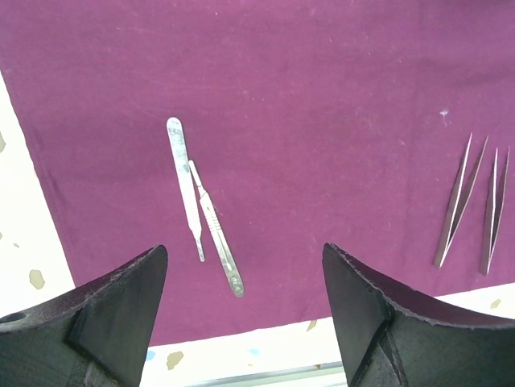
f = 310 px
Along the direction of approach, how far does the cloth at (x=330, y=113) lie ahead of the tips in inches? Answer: Approx. 5.4 inches.
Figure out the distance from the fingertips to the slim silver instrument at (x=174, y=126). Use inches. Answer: Estimated at 5.3 inches.
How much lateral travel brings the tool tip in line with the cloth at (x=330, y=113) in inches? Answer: Should be 2.5 inches right.
